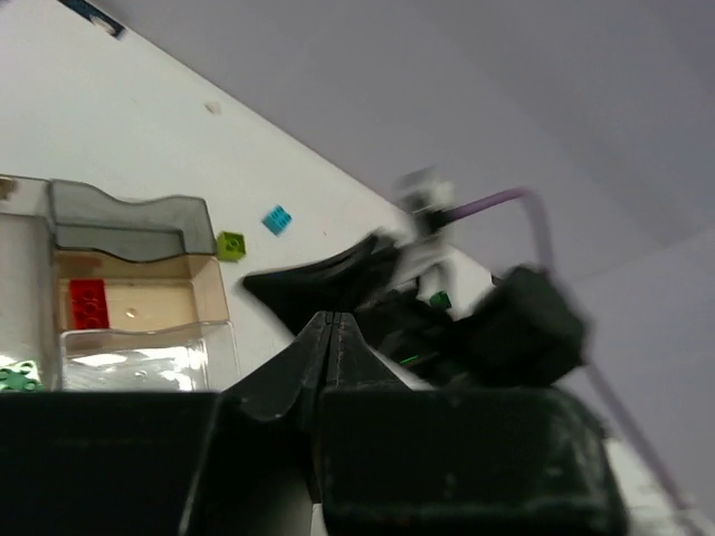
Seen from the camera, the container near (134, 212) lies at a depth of 50 cm.
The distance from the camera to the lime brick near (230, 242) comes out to 58 cm.
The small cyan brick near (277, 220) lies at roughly 65 cm from the camera.
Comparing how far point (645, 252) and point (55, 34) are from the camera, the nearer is point (55, 34).
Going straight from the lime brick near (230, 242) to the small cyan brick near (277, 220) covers 10 cm.
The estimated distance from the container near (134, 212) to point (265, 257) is 19 cm.
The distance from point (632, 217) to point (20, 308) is 100 cm.
